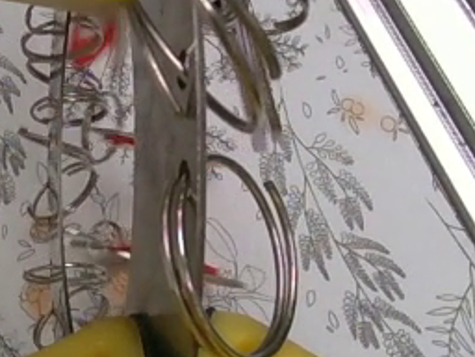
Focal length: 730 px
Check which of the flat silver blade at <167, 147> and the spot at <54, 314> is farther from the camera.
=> spot at <54, 314>
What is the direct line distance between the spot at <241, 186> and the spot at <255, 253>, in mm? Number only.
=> 26
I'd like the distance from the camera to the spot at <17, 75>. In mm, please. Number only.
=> 299
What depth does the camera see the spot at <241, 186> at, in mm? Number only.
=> 279
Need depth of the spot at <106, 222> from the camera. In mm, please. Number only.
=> 280
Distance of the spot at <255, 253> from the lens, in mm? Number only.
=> 272
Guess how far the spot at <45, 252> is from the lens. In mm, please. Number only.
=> 279
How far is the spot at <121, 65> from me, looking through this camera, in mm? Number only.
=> 296
